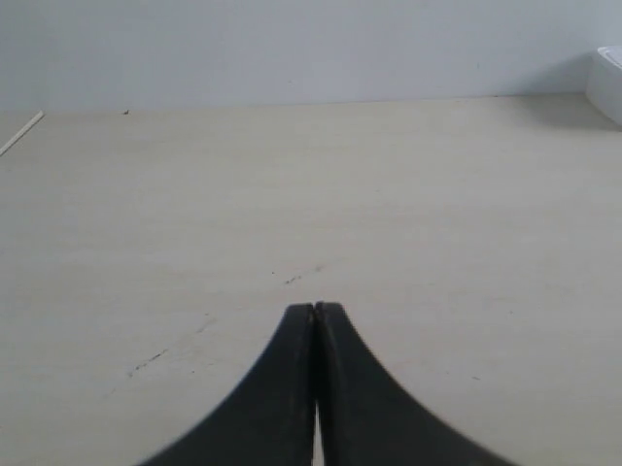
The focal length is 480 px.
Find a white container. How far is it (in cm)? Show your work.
Position in the image: (604, 92)
Edge pixels: (604, 47), (604, 113)
Size in the image = 113 - 47 = 66 px
Physical size ~ 8.6 cm
Depth = focal length * physical size / size in the image = 480 * 8.6 / 66 = 62.5 cm
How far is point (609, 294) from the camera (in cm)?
35.9
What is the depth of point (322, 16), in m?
0.587
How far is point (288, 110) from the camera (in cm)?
66.1
